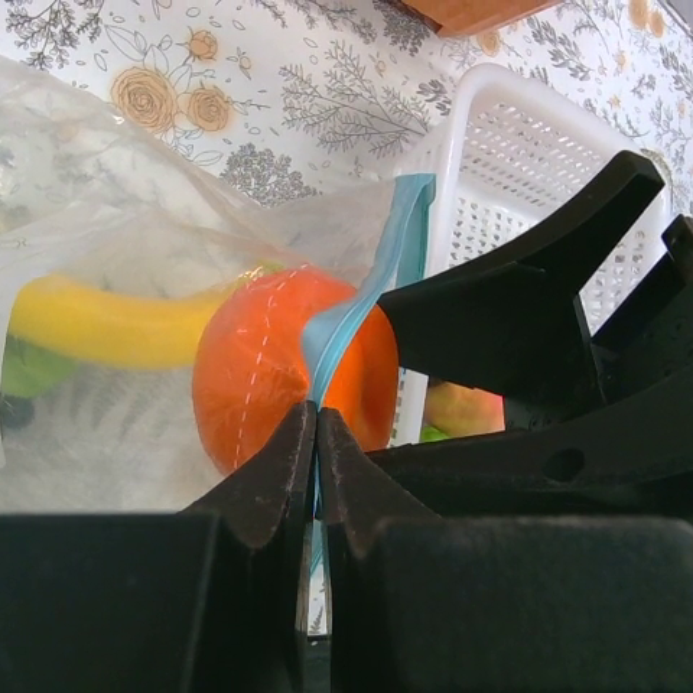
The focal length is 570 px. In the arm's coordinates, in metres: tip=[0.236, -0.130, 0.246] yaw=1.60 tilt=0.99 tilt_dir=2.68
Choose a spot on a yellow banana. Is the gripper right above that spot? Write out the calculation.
Yellow banana: at (80, 321)
Going straight down, the gripper lands at: (126, 374)
Gap right in the picture ≈ -0.025 m
Gap up in the picture ≈ 0.027 m
Picture right, in the arm's axes = (cos(yaw), sin(yaw)) = (cos(1.60), sin(1.60)) = (-0.029, 1.000)
Picture up, in the arm's axes = (-sin(yaw), cos(yaw)) = (-1.000, -0.029)
Move = gap right × picture right + gap up × picture up = -0.025 × (-0.029, 1.000) + 0.027 × (-1.000, -0.029) = (-0.026, -0.026) m
Target = tip + move = (0.236, -0.130) + (-0.026, -0.026) = (0.210, -0.156) m
Distance to move = √((-0.026)² + (-0.026)²) = 0.037 m
Lined up (within 0.02 m)? 0.037 ≥ 0.02, so no
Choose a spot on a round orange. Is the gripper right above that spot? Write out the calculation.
Round orange: at (250, 367)
Going straight down, the gripper lands at: (126, 374)
Gap right in the picture ≈ -0.008 m, ignoring height (the point only appears right of the landing spot because of the viewpoint)
Gap up in the picture ≈ 0.013 m
Picture right, in the arm's axes = (cos(yaw), sin(yaw)) = (cos(1.60), sin(1.60)) = (-0.029, 1.000)
Picture up, in the arm's axes = (-sin(yaw), cos(yaw)) = (-1.000, -0.029)
Move = gap right × picture right + gap up × picture up = -0.008 × (-0.029, 1.000) + 0.013 × (-1.000, -0.029) = (-0.013, -0.008) m
Target = tip + move = (0.236, -0.130) + (-0.013, -0.008) = (0.223, -0.138) m
Distance to move = √((-0.013)² + (-0.008)²) = 0.015 m
Lined up (within 0.02 m)? 0.015 < 0.02, so yes
